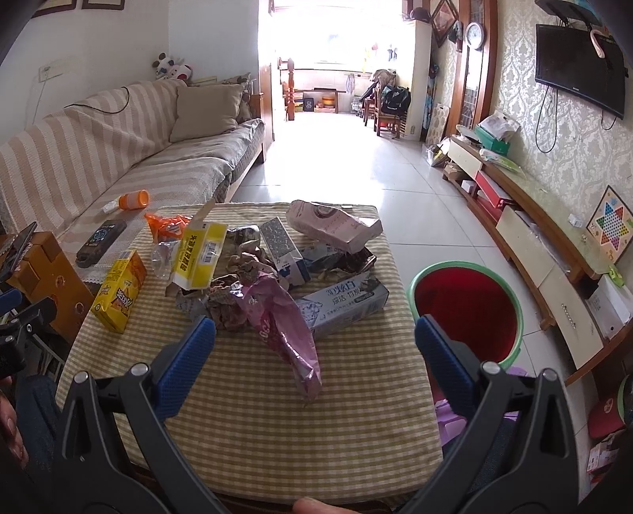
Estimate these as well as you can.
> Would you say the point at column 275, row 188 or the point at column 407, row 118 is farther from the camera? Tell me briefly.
The point at column 407, row 118 is farther.
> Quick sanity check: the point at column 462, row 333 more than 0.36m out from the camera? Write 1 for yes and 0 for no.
1
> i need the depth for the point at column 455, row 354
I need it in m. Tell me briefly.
Somewhere near 0.073m.
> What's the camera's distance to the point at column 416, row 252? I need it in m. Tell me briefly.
Looks like 1.137m.
